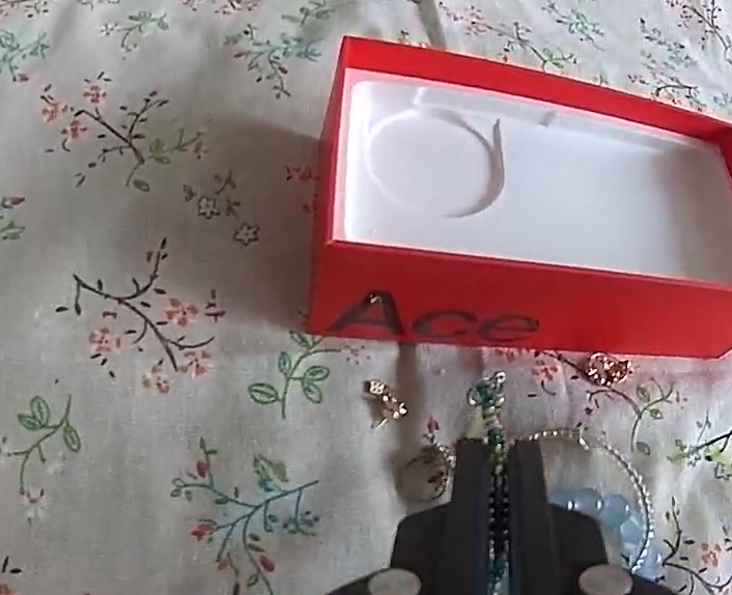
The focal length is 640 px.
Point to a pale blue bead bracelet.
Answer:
[612,519]

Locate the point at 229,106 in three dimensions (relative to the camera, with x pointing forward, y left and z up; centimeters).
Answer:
(25.3, 5.8, 7.8)

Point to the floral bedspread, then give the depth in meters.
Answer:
[5, 115], 0.231 meters

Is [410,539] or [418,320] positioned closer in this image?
[410,539]

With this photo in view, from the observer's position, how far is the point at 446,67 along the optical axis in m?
0.23

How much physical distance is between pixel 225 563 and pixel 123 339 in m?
0.08

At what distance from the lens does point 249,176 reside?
24.3 centimetres

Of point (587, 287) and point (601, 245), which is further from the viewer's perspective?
point (601, 245)

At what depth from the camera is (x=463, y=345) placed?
229 mm

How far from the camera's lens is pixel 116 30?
10.58 inches

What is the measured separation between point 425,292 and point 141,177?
117 millimetres

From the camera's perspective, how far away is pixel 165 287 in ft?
0.70

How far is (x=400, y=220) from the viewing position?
204 millimetres

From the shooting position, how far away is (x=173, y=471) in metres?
0.19

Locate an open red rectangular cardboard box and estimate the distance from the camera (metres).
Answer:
[555, 312], 0.206 metres

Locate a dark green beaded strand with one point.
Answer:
[489,421]

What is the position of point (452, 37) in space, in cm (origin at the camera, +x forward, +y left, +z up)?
(30.6, -4.0, 13.3)

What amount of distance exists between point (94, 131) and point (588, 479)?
232 millimetres

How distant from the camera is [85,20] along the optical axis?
268mm

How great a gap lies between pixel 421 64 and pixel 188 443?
0.15 metres
